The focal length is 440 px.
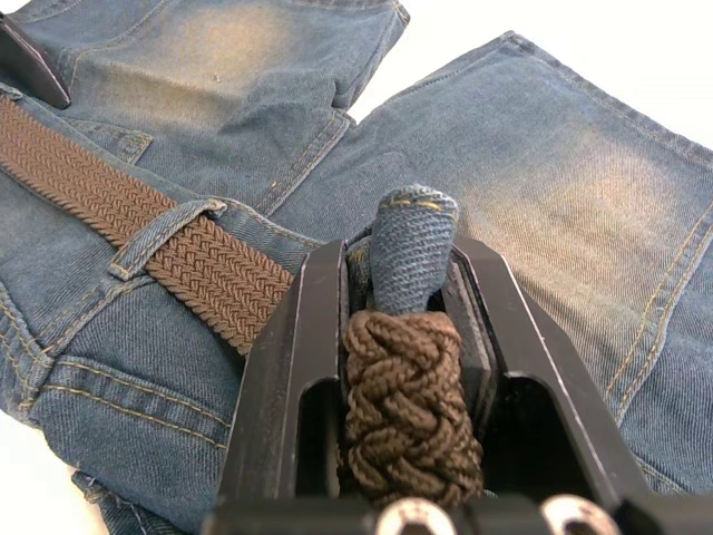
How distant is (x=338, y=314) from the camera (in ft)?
0.216

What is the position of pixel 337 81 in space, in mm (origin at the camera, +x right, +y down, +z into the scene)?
(-11, -89, 214)

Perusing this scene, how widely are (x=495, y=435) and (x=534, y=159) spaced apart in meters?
0.153

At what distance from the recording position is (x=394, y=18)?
25.5 cm

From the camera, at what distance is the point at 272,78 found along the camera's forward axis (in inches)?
8.57

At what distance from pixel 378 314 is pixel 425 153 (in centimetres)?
13.9

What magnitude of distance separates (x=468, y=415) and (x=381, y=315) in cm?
1.9

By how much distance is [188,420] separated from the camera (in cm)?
9.6

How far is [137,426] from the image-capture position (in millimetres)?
95

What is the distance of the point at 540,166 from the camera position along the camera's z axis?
0.185 m

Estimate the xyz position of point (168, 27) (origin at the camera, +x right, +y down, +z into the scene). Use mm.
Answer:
(-115, -144, 262)

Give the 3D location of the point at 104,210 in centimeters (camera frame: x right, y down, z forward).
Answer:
(-7.8, -1.7, 13.2)

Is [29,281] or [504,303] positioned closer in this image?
[504,303]

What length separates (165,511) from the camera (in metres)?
0.094

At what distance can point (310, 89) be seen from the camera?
21.0cm

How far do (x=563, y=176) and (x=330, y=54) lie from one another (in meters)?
0.137

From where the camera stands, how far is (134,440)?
95 millimetres

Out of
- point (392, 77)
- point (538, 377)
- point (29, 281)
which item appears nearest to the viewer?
point (538, 377)

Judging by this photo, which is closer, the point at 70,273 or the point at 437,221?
the point at 437,221

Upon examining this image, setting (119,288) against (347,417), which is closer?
(347,417)

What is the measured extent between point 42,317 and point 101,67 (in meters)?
0.182

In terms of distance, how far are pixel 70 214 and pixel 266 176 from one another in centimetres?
6.8

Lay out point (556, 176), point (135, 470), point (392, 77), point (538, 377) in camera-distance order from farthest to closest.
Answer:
point (392, 77), point (556, 176), point (135, 470), point (538, 377)
